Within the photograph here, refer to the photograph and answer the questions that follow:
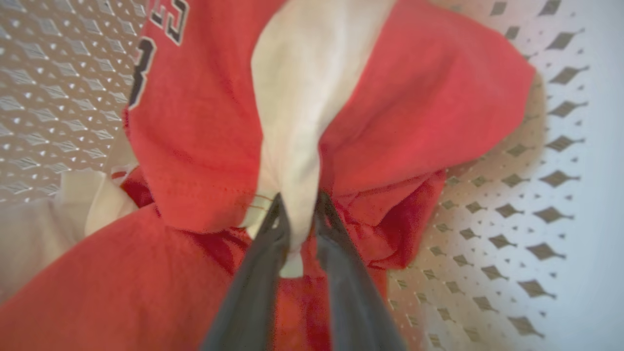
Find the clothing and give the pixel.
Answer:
(297, 107)

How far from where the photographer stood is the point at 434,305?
110mm

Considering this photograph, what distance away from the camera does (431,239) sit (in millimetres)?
124

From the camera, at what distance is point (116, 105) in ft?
0.428

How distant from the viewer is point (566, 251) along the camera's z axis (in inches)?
2.76

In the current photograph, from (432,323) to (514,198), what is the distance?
67 millimetres

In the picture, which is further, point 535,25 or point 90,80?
point 90,80

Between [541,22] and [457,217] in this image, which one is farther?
[457,217]

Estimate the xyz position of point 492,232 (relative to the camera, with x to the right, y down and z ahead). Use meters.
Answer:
(0.075, 0.026, 0.095)

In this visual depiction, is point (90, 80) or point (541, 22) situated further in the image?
point (90, 80)

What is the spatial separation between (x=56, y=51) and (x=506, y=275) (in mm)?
202

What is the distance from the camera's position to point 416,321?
0.378ft

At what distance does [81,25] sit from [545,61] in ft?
0.625

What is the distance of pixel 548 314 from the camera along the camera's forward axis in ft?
0.227

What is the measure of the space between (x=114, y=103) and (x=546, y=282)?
20.6cm

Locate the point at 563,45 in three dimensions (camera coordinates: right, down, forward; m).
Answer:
(0.090, -0.043, 0.078)

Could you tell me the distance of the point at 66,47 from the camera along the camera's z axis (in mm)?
98

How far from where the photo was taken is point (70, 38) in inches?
3.86
